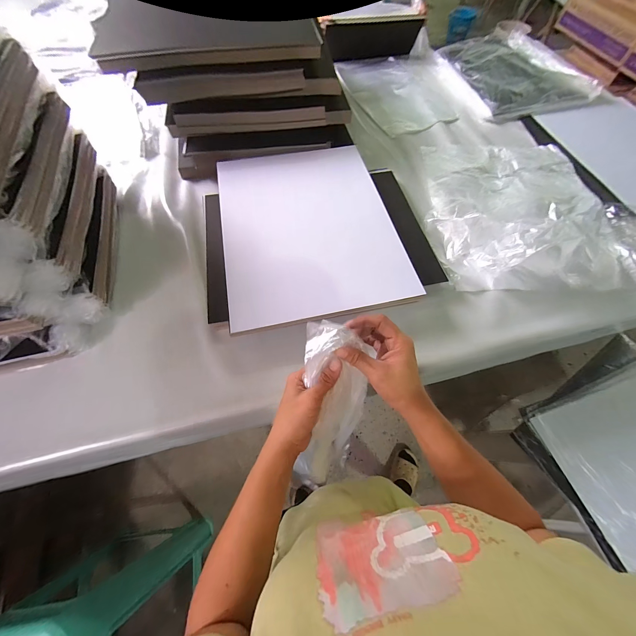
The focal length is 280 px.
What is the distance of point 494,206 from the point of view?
705 mm

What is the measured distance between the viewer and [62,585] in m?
0.88

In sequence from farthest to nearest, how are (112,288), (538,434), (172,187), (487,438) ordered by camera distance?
1. (487,438)
2. (172,187)
3. (538,434)
4. (112,288)

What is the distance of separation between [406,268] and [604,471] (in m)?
0.67

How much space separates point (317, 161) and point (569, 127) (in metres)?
1.41

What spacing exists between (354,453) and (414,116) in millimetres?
1276

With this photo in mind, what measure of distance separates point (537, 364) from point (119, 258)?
5.558 ft

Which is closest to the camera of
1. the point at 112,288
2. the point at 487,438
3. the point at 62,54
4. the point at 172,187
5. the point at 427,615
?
the point at 427,615

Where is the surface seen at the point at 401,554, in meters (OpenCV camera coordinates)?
(0.066, 0.186, 0.217)

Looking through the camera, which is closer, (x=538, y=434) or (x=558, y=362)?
(x=538, y=434)

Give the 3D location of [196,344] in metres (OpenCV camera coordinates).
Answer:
(-0.242, 0.053, 0.551)

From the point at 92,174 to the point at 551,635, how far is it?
0.92 m

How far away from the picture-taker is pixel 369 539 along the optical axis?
23.5 cm

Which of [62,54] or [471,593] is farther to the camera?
[62,54]

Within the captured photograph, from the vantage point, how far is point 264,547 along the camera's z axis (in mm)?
289

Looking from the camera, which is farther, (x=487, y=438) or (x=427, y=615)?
(x=487, y=438)

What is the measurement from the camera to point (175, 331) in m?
0.56

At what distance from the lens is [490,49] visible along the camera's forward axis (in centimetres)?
102.3

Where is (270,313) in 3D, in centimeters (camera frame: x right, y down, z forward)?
(-9.5, -0.8, 54.8)

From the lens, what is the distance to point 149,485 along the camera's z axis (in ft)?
3.57

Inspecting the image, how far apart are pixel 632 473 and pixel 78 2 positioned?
2202mm

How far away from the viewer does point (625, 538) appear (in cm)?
58.5

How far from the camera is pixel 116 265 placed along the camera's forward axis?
0.63 m
